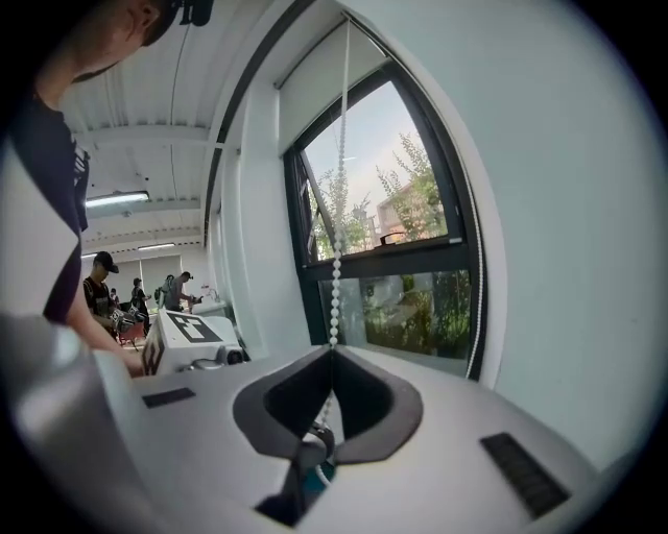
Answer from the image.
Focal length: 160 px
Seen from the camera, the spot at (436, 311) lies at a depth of 56.8 cm.
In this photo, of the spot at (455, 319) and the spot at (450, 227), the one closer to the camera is the spot at (450, 227).
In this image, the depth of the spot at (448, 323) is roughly 54.1 cm.
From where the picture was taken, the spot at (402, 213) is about 61.8 cm away.
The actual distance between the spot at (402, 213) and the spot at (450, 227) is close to 30.0 cm.
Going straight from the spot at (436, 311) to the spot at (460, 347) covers 19.7 cm.
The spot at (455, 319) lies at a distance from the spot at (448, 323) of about 3.6 cm.
